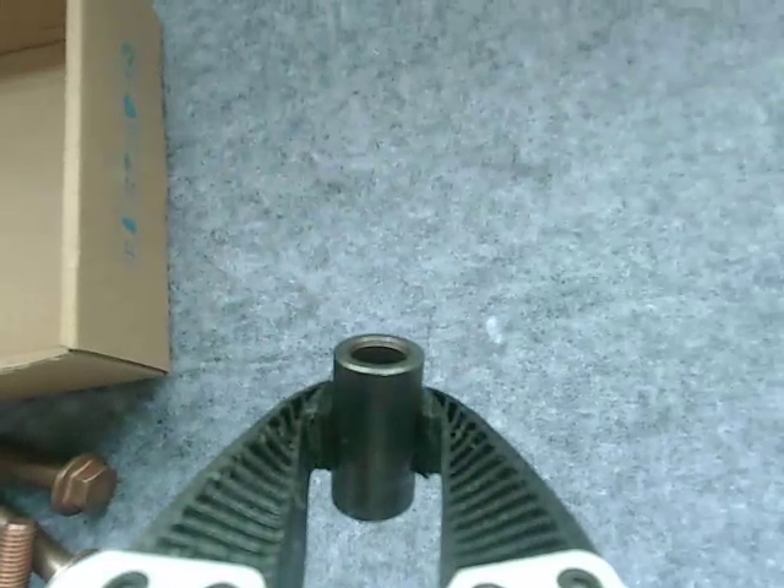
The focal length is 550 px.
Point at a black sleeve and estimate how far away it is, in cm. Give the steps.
Pixel: (374, 429)
Edges: (375, 520), (380, 335)
Apparent size = sqrt((380 - 375)^2 + (520 - 335)^2) = 185 px
Real size: about 3.9 cm
Distance from the camera = focal length * real size / apparent size = 550 * 3.9 / 185 = 11.6 cm
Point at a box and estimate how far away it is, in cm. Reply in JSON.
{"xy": [110, 245], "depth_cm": 16.9}
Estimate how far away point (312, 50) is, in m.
0.223
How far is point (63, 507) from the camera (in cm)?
17.3
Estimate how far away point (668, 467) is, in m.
0.172
